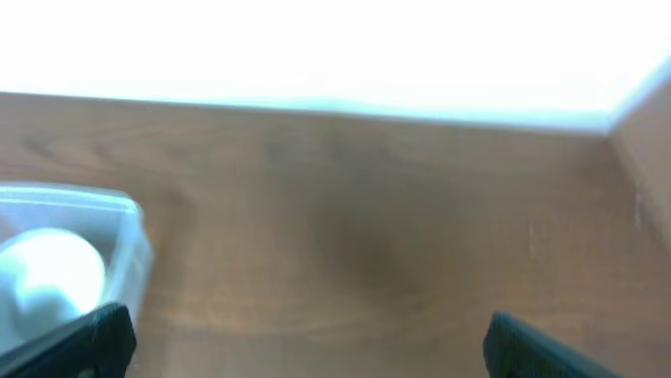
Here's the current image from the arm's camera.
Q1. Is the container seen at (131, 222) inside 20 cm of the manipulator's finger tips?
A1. no

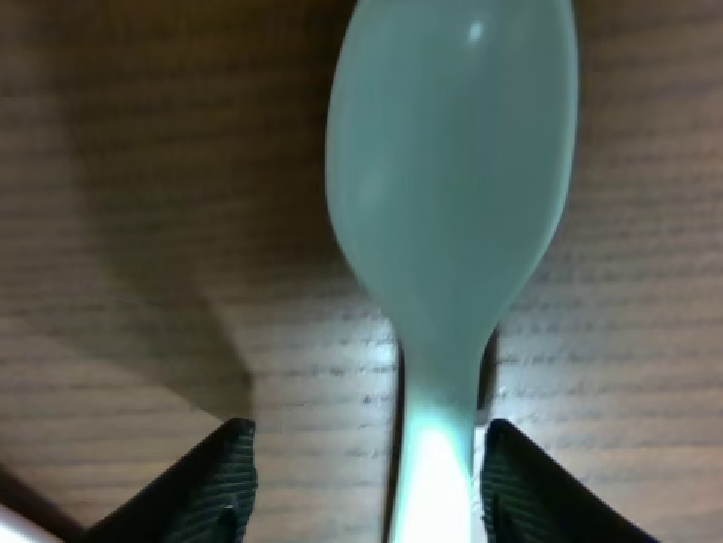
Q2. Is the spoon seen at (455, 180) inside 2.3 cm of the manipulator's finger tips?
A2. no

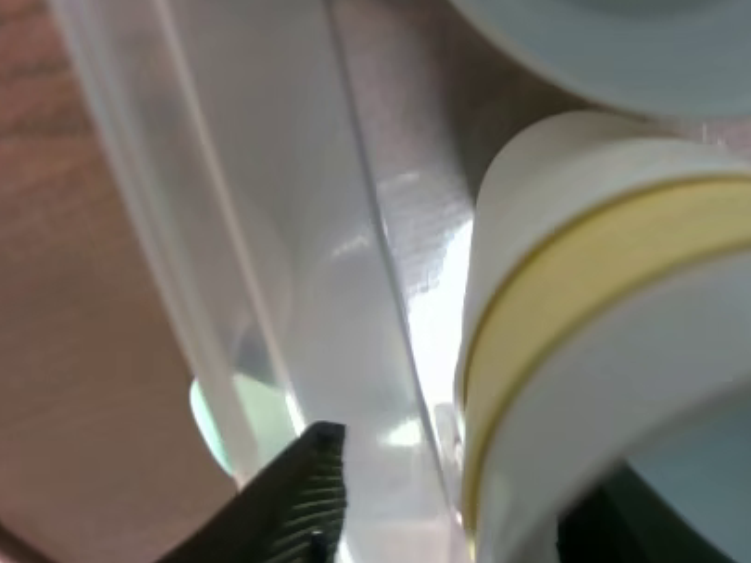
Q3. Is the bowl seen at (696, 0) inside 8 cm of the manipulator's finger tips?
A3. no

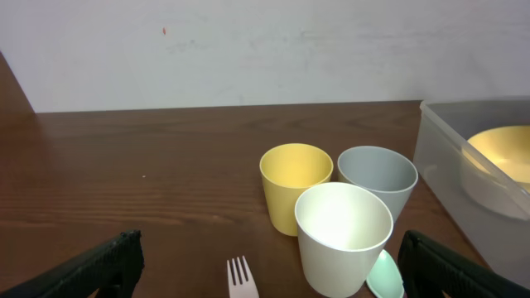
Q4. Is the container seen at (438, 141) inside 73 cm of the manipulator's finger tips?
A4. yes

